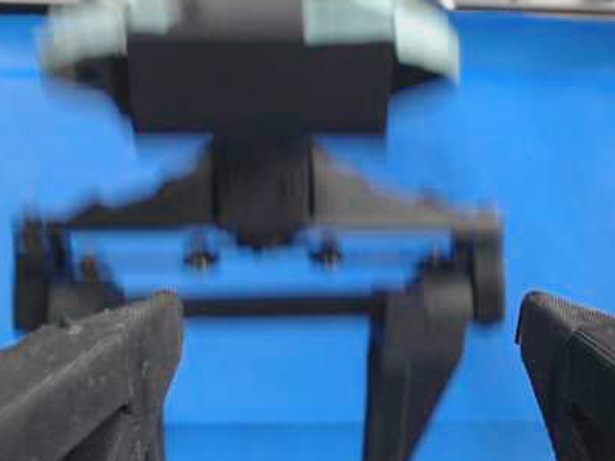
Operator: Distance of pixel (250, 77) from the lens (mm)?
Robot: Around 237 mm.
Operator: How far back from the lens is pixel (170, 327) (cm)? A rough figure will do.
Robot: Around 16 cm.
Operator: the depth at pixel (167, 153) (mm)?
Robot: Around 576 mm.
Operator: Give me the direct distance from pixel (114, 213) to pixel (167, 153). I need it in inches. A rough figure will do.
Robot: Around 12 in.
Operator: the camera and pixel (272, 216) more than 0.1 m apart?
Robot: Yes.
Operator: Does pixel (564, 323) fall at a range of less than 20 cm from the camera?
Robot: Yes.
